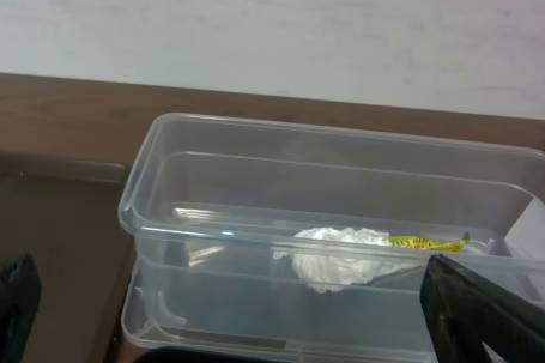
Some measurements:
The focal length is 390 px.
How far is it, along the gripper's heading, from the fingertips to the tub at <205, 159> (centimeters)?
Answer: That'd be 21.7 cm.
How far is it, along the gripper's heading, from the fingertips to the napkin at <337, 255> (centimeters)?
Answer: That'd be 8.8 cm.
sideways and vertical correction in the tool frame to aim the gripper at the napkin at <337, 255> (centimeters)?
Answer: The gripper should go 5.7 cm right and 6.4 cm down.
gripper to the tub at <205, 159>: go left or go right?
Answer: Left for the tub at <205, 159>.
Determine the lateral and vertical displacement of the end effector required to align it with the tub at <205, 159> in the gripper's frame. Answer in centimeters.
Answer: The in-plane displacement from the gripper axis to the tub at <205, 159> amounts to 1.8 cm left and 7.4 cm down.
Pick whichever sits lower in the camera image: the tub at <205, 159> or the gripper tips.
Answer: In the camera image, the gripper tips appear lower than the tub at <205, 159>.
